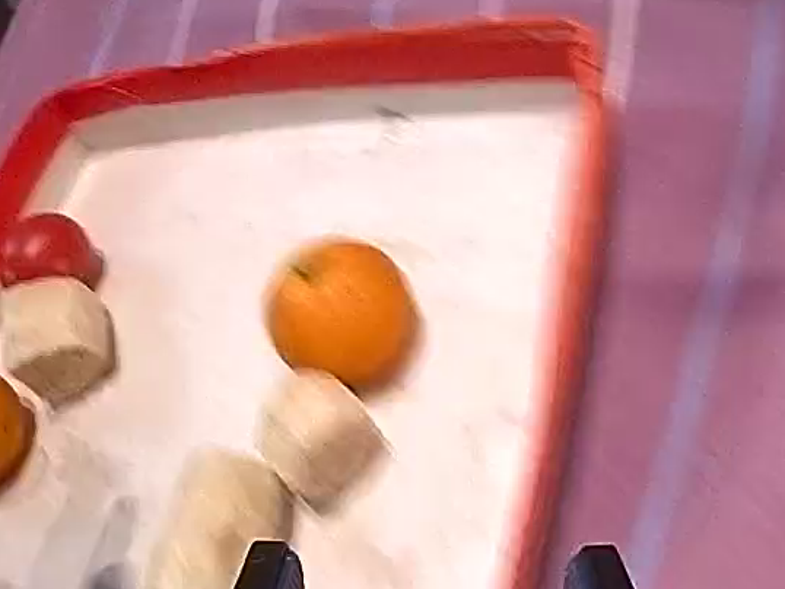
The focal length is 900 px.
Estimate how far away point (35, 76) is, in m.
0.339
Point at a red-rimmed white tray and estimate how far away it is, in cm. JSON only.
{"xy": [458, 147], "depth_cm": 24.6}
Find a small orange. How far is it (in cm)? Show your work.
Location: (337, 299)
Edges: (272, 285), (415, 335)
Span in the image = sqrt((415 - 272)^2 + (335 - 285)^2) = 151 px
Physical span: about 3.4 cm
Depth = focal length * physical span / span in the image = 900 * 3.4 / 151 = 20.3 cm
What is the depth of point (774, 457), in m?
0.169
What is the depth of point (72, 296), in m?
0.241
